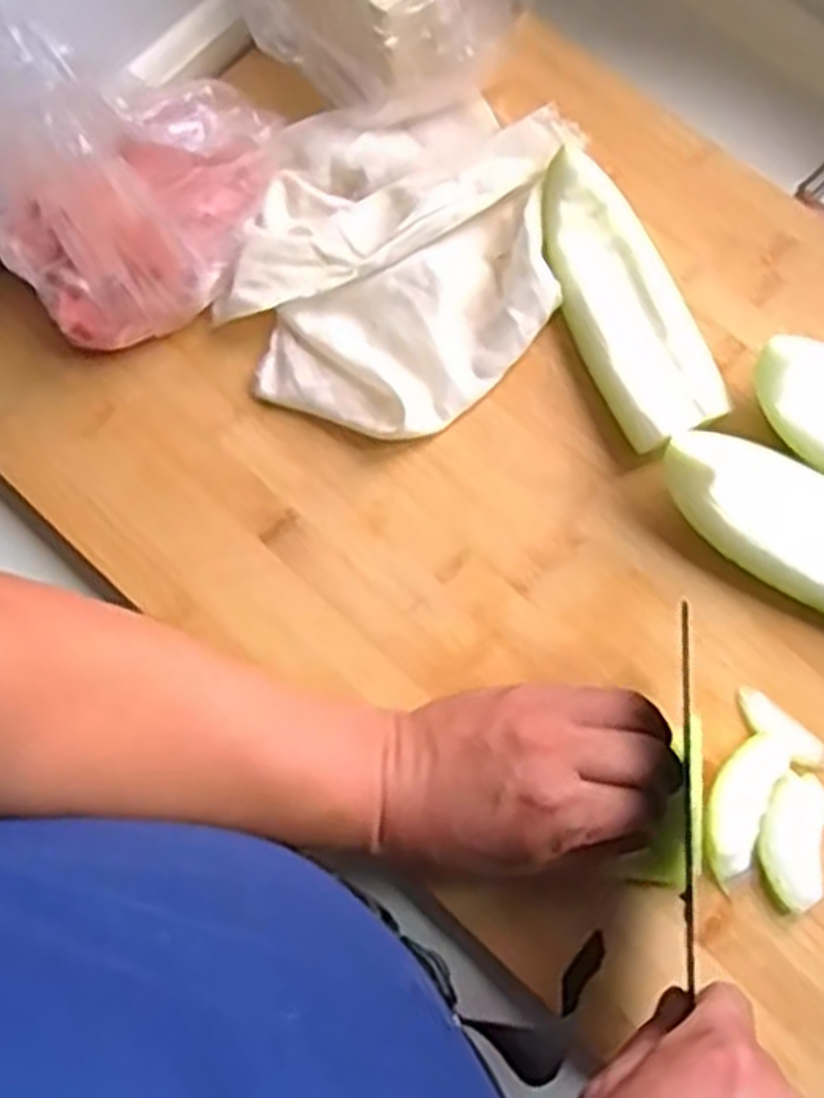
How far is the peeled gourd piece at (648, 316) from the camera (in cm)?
53.4
